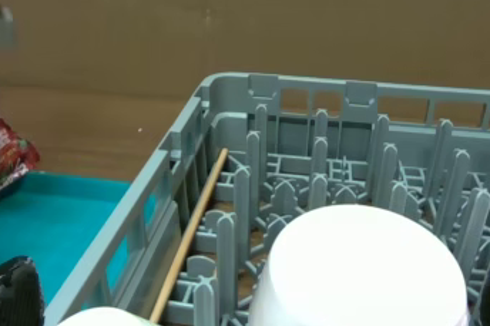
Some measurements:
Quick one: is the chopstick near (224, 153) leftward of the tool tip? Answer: yes
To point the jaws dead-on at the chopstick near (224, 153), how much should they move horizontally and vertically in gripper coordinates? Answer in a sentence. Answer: The in-plane displacement from the gripper axis to the chopstick near (224, 153) amounts to 3.7 centimetres left and 15.4 centimetres down.
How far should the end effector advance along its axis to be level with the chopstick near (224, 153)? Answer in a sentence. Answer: The chopstick near (224, 153) lies ahead of the gripper tips, along the gripper axis, by 32.8 centimetres.
